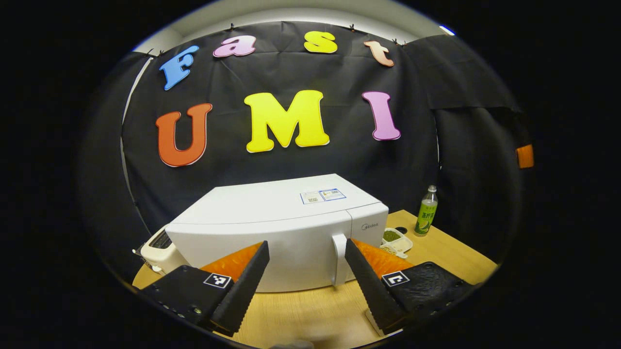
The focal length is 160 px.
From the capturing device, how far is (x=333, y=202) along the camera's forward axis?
0.265m

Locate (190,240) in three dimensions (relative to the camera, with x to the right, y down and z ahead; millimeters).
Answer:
(-190, 115, 175)

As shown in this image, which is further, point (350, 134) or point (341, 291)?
point (350, 134)

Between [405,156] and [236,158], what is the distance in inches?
31.32

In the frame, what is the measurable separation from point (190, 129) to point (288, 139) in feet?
1.412

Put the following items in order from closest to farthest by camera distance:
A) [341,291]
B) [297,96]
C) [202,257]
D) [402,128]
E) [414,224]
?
[202,257], [341,291], [414,224], [297,96], [402,128]

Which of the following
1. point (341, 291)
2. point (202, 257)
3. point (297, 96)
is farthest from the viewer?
point (297, 96)

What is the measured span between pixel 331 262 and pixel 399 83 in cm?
99.4

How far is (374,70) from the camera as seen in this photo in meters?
0.598

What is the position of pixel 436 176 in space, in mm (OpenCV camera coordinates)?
(752, -6, 687)

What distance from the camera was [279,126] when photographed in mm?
576

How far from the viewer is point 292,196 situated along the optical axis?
309mm

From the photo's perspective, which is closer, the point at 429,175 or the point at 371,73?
the point at 371,73

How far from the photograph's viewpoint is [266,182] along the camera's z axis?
439 mm

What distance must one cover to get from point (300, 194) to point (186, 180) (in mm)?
513

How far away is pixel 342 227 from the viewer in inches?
8.56

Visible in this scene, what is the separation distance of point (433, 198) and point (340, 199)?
1.129 ft

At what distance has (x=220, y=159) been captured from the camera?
53.2 centimetres

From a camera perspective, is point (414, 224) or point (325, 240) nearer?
point (325, 240)

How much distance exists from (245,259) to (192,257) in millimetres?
196

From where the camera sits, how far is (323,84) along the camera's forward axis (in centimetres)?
58.2

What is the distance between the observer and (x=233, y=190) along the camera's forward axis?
38.2 cm

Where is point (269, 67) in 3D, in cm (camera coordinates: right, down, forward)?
(-17.5, -56.0, 51.4)
